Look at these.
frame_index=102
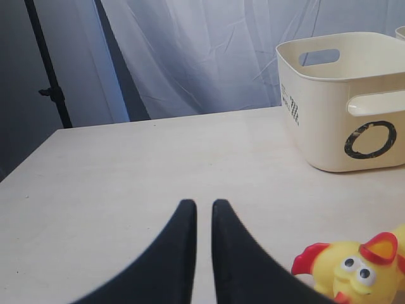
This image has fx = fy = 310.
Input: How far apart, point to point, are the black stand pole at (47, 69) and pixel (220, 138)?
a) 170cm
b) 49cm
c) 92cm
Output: b
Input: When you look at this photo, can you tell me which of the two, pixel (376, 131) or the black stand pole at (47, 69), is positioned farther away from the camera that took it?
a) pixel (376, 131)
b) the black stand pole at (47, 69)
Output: b
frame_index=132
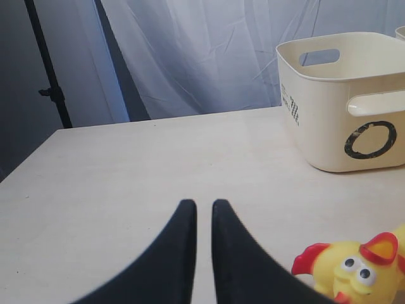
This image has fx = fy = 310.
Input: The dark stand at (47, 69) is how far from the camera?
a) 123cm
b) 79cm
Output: b
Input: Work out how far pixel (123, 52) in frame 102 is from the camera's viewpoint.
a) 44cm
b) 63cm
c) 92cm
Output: c
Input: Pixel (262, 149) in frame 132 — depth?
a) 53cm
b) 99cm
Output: a
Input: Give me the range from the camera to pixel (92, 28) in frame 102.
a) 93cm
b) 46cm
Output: a
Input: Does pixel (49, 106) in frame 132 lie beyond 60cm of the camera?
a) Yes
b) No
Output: a
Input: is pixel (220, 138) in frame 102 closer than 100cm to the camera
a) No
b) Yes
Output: b
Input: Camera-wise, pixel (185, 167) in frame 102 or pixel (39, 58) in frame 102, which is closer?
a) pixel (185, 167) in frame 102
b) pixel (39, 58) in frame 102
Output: a
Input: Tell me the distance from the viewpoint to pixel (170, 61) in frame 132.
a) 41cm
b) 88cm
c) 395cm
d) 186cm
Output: b
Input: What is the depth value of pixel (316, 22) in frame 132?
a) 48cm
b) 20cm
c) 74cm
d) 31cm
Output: c
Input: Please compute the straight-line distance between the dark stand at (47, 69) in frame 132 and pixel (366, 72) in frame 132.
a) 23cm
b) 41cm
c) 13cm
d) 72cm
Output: d
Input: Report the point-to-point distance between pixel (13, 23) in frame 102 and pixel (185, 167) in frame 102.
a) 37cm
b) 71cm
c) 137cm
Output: b
